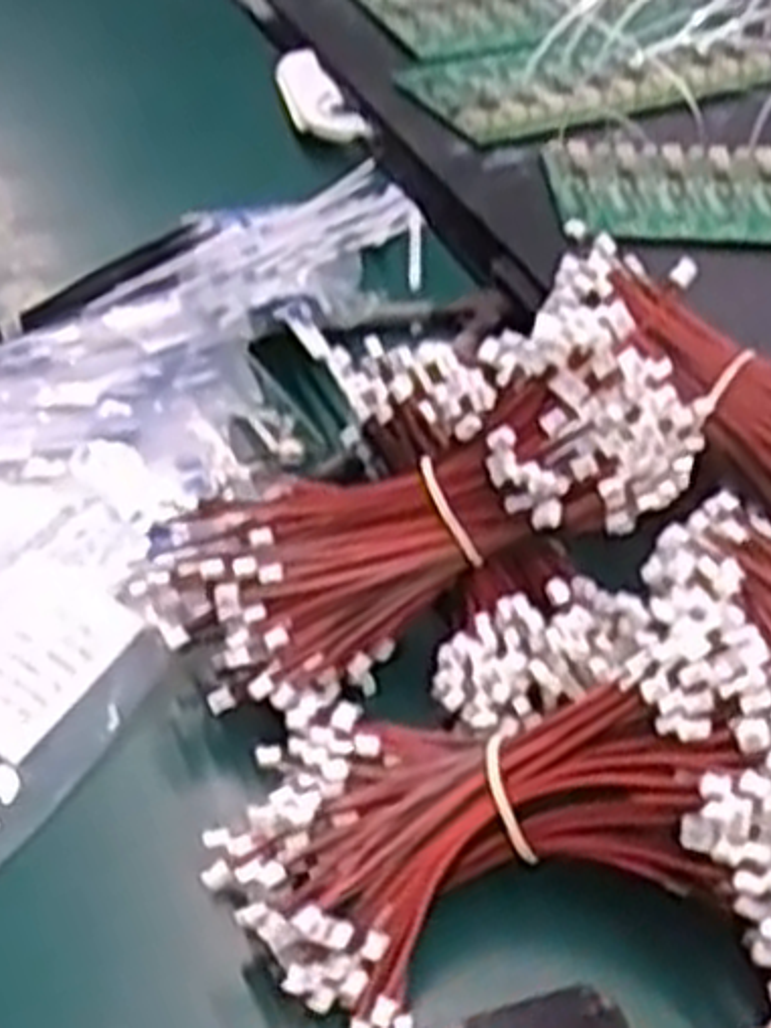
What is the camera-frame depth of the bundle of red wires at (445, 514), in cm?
50.5
